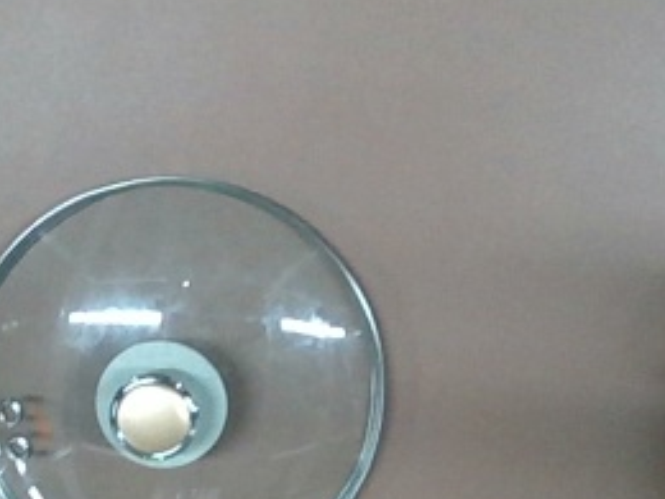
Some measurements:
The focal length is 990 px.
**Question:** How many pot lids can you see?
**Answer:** Just one

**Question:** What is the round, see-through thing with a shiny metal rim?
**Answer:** It is a glass lid for a pot or pan.

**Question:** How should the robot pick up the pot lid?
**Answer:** Grip it gently by the knob in the middle and lift it straight up, since the glass could break.

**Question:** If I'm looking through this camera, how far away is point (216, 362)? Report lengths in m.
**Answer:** 0.557

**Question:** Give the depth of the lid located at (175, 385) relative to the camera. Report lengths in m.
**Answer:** 0.506

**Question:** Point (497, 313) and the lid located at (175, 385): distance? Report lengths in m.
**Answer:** 0.186

